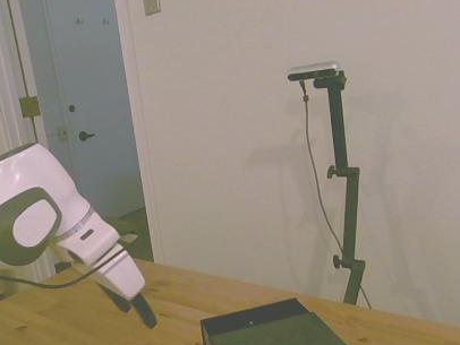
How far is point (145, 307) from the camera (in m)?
0.705
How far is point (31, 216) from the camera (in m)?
0.563
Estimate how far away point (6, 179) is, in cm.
57.9
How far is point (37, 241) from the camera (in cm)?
56.5
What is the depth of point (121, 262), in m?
0.626
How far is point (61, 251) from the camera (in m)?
0.646
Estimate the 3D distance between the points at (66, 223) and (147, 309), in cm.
19.6
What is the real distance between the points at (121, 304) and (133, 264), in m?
0.184
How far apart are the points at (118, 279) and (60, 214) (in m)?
0.122
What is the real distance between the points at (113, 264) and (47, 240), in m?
0.100
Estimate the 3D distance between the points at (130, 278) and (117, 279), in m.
0.021
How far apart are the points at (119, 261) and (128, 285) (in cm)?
3.7
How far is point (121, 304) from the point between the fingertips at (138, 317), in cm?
4.3
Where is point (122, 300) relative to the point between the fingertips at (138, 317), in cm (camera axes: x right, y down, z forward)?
-3.0, -2.4, 2.5
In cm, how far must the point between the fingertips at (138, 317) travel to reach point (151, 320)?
5.1
